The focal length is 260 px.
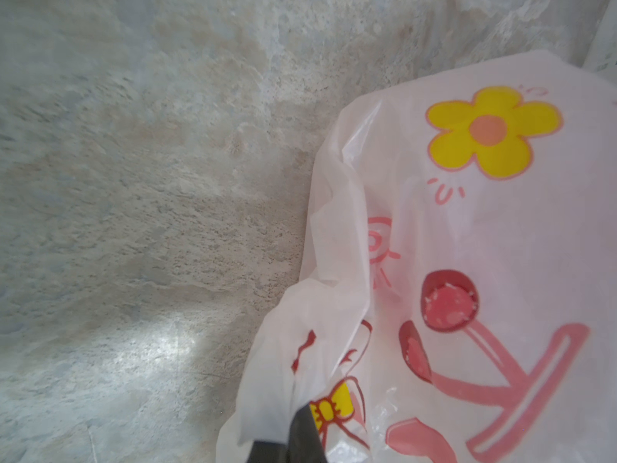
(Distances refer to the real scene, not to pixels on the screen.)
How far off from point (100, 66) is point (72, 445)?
0.133 metres

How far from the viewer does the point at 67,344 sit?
88 mm

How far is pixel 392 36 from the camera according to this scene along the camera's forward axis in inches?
5.71

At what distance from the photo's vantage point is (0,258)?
0.244ft

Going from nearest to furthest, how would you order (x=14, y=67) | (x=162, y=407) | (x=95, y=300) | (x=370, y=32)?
(x=14, y=67) → (x=95, y=300) → (x=162, y=407) → (x=370, y=32)

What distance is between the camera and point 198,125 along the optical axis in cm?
10.0

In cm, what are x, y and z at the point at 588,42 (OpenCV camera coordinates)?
(28.5, -18.0, 29.1)

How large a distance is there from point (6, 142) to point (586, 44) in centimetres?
45.6

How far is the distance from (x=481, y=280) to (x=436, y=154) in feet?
0.155

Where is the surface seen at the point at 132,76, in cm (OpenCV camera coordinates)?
(-6.0, -4.9, 8.5)

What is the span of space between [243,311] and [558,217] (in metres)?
0.123

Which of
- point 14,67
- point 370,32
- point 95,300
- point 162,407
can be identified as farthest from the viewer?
point 370,32

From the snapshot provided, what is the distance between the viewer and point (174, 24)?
0.293 ft

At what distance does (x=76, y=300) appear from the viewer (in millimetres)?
87

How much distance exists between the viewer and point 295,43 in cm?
11.5

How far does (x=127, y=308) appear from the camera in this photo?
0.097 metres

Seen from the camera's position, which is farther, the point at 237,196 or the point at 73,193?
the point at 237,196

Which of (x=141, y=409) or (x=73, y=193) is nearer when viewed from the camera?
(x=73, y=193)

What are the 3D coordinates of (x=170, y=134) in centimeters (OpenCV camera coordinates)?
(-5.2, -3.4, 9.5)

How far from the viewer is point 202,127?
3.95 inches

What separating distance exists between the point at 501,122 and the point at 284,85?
8.6 cm

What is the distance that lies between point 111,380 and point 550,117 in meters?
0.188
